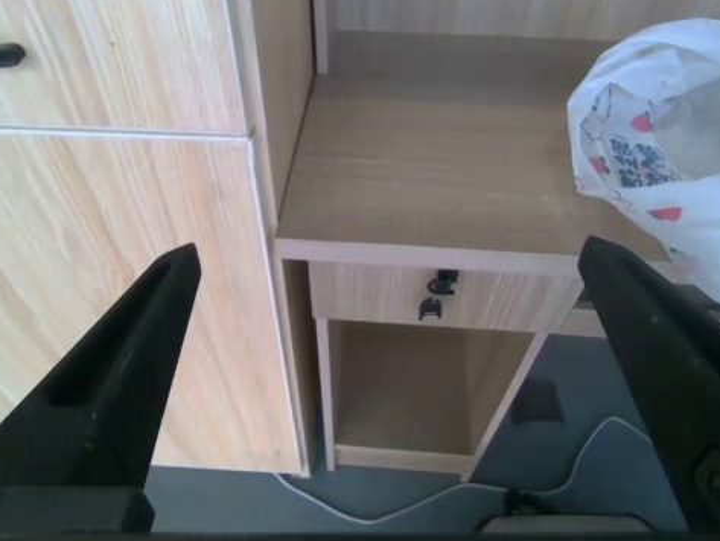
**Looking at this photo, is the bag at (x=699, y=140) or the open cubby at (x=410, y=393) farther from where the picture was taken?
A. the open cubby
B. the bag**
A

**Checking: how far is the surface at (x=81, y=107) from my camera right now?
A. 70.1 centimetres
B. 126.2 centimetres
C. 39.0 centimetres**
C

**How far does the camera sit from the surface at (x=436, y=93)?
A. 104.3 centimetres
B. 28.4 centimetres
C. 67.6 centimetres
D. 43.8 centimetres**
C

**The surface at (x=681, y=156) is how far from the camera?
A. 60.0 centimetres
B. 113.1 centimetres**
A

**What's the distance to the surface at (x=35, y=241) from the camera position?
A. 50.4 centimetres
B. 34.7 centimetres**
A

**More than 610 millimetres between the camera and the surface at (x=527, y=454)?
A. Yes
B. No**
A

